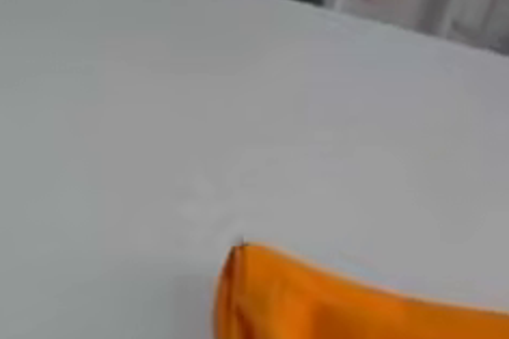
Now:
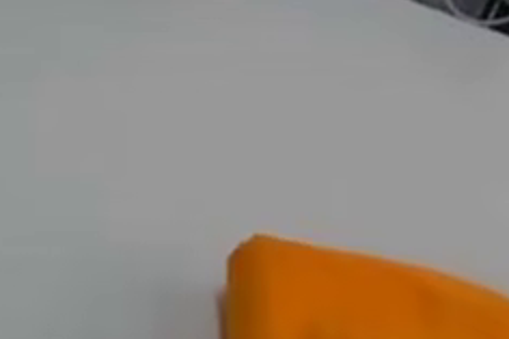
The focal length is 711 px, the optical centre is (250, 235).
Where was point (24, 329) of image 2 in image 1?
out of view
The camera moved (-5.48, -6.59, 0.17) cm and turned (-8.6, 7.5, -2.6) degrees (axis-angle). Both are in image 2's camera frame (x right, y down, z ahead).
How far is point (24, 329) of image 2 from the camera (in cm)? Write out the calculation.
Match in image 1: out of view, so can't triangulate
Depth by eye: about 23.1 cm
